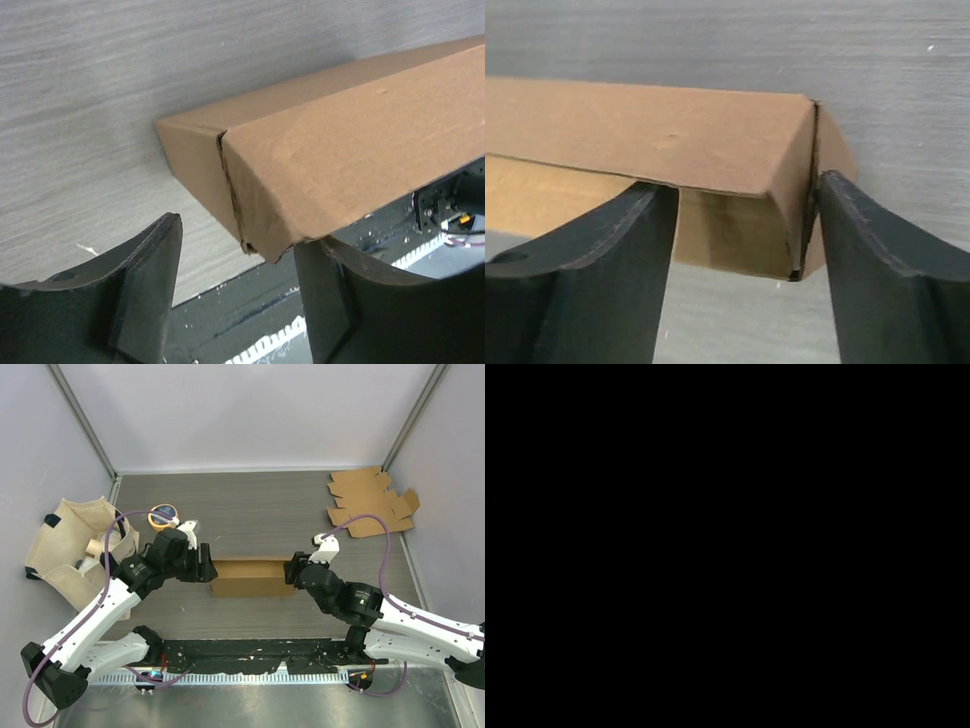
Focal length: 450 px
fingertip-to-box at column 616, row 136 lateral offset: Left: 1.7 inches
the box at column 616, row 136 along-axis distance ahead of gripper: 0.3 inches
